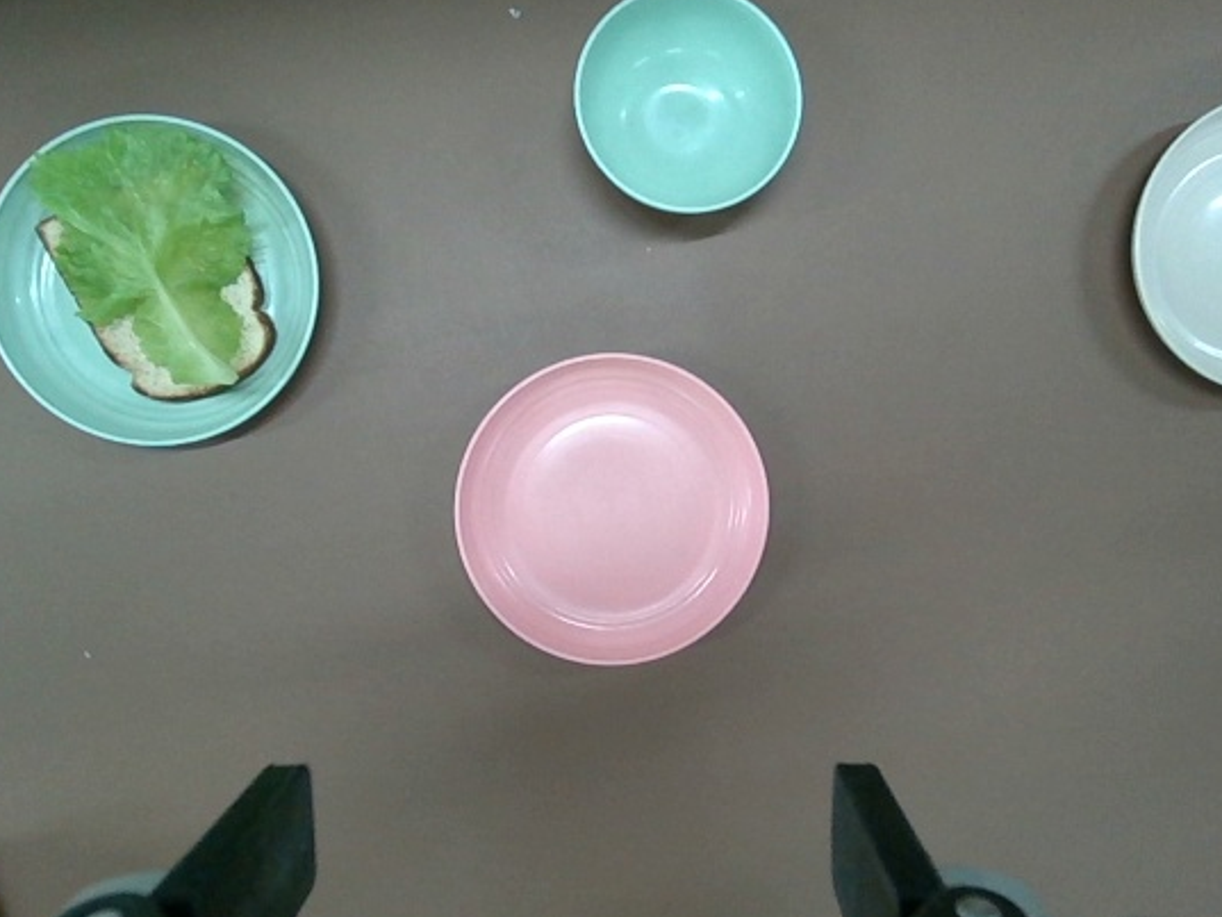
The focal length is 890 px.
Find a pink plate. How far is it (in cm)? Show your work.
Position in the image: (613, 508)
Edges: (453, 509), (768, 509)
Span in pixels = 768 − 453 = 315 px
True span ≈ 19.8 cm
Distance from the camera = focal length × true span ÷ span in pixels = 890 × 19.8 ÷ 315 = 55.9 cm
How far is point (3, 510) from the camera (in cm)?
55.2
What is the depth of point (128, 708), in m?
0.564
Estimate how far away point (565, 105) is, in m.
0.560
